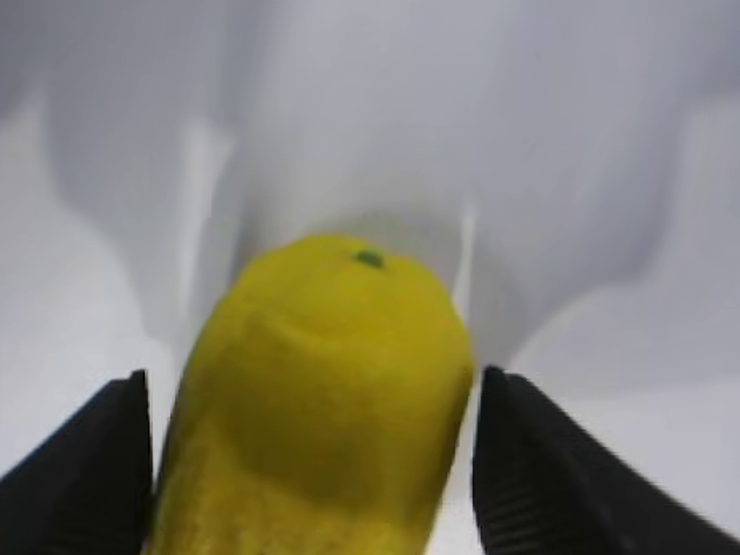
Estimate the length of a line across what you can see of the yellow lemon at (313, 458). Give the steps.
Actual span ≈ 4.1 cm
Endpoints: (171, 423), (443, 491)
Apparent span = √((443 - 171)² + (491 - 423)²) = 280 px
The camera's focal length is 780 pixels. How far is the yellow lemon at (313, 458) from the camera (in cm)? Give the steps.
Distance from the camera = focal length × actual span / apparent span = 780 × 4.1 / 280 = 11.4 cm
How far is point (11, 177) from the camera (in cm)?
14.4
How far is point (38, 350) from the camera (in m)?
0.150
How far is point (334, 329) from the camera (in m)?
0.106
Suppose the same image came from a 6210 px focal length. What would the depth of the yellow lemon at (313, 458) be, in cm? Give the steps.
Distance from the camera = focal length × actual span / apparent span = 6210 × 4.1 / 280 = 90.9 cm
